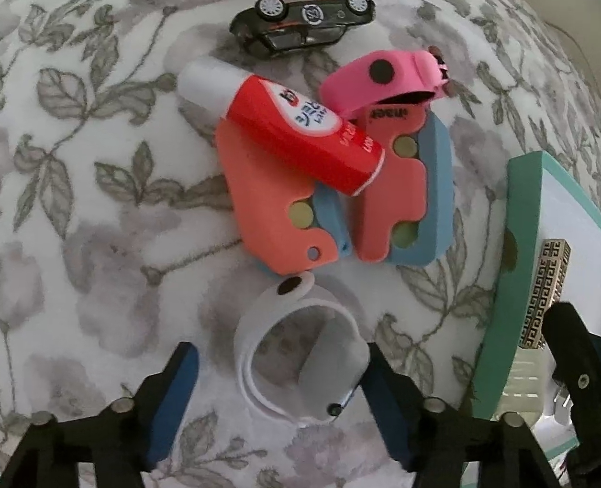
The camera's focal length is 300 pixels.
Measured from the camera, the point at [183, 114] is 0.116 meters away.
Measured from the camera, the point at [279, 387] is 0.120 meters away.
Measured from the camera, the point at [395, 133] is 0.112 meters away.
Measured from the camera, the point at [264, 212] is 0.103 meters away.
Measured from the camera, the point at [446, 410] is 0.069 meters away.
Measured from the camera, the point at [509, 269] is 0.141 meters away.
